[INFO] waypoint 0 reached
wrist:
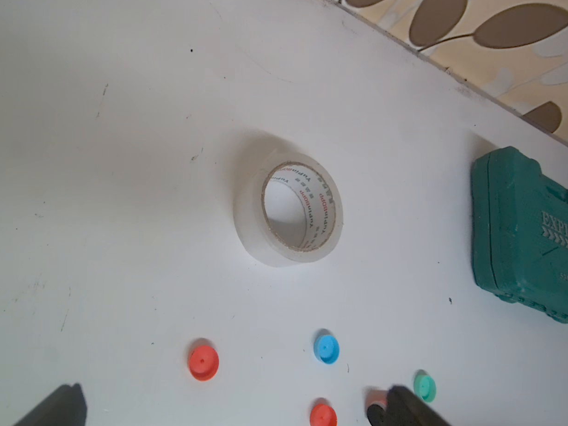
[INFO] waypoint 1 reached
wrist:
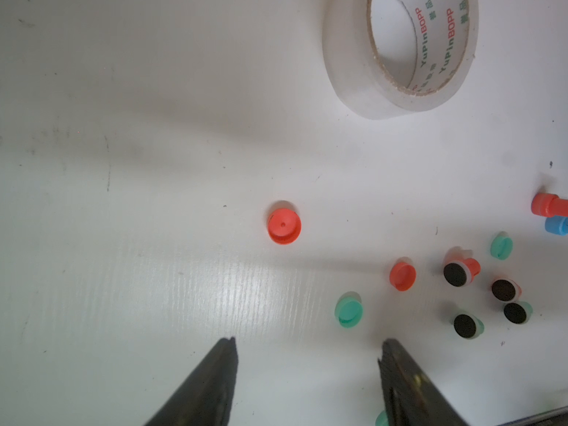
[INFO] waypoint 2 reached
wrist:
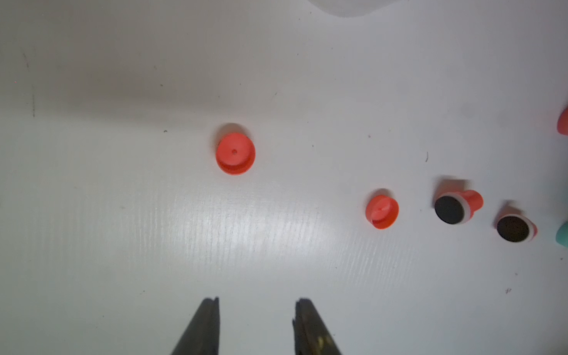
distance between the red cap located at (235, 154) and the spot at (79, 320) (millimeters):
154
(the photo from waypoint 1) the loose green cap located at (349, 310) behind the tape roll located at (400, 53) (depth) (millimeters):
34
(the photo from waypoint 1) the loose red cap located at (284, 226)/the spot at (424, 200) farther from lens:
spot at (424, 200)
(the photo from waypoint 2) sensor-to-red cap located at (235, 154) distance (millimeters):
170
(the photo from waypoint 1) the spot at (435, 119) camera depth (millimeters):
211
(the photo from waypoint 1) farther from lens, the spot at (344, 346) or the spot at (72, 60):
spot at (344, 346)
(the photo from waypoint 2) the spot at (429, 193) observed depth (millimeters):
243
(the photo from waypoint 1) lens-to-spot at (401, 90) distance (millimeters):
148
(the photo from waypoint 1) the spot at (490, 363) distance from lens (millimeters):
304
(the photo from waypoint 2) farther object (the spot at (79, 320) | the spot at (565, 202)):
spot at (565, 202)
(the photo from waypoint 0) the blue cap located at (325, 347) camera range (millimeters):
321
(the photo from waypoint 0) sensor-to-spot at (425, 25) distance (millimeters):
509
